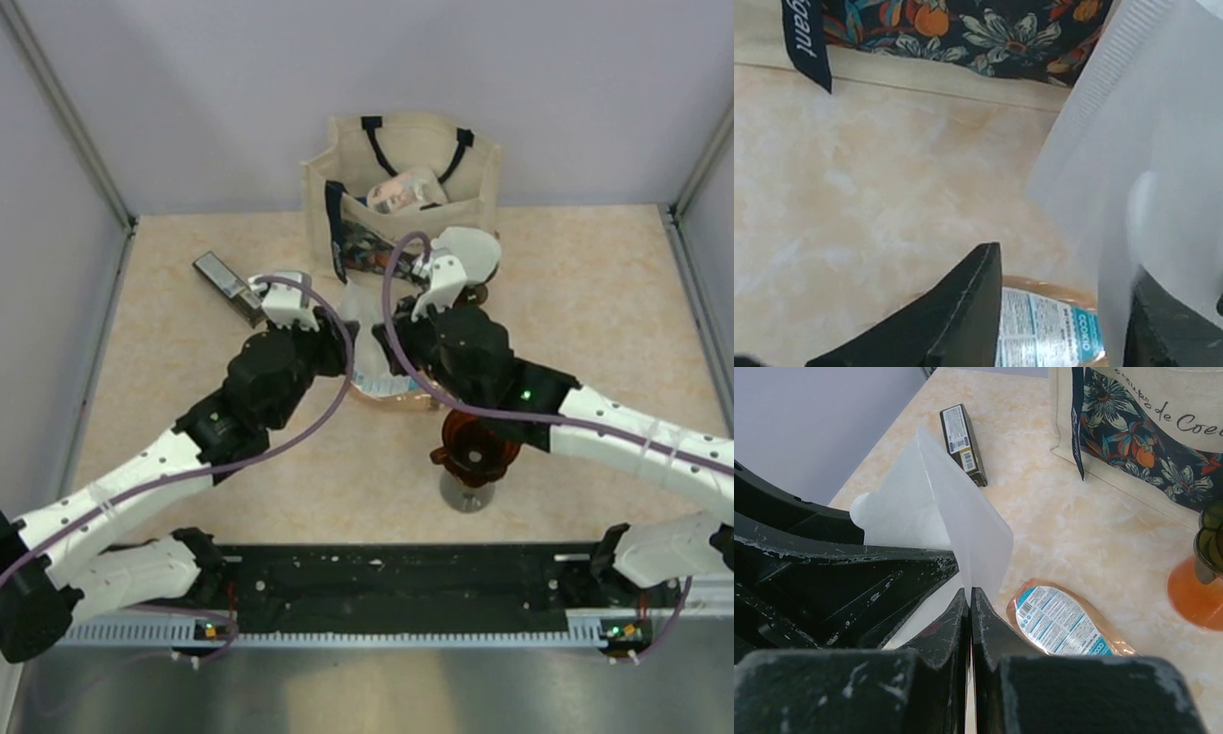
How far is the spot at pixel [916, 265] from me, looking through this camera? Spell it out. Forty centimetres.
How far is the spot at pixel [825, 189] from me, looking through this camera? Spell it out. Forty-two centimetres.
How far is the spot at pixel [986, 114] from me, looking through this camera? Spell it out. Forty-eight centimetres.
How far is the spot at pixel [916, 290] from me, looking through this camera? Spell it out. Thirty-nine centimetres.
How far is the spot at pixel [906, 351] from me, looking through this camera? Spell it out. Eight centimetres.
How far is the spot at pixel [1002, 63] from me, looking through this camera? Spell it out. Forty-five centimetres.
Estimate the distance between the camera and the spot at pixel [823, 226]. Spell it out. Forty centimetres.
If you stretched a string from the spot at pixel [986, 114] straight to the spot at pixel [1002, 63], how long would it be? Spell it out. Five centimetres.
